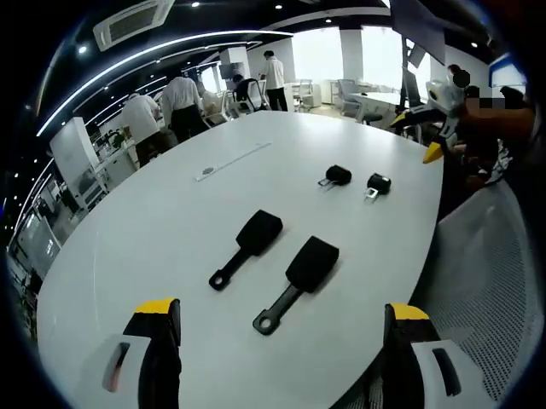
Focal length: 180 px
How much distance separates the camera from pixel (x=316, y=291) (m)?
It's about 0.235 m away.
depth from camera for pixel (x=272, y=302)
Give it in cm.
I'd estimate 23.2 cm.
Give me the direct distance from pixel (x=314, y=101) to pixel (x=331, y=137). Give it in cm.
About 422.0 cm, straight-line.
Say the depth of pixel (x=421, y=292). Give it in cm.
20.2 cm, roughly.
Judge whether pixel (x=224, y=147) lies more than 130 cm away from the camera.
No.
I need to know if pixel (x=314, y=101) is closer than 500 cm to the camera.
Yes.
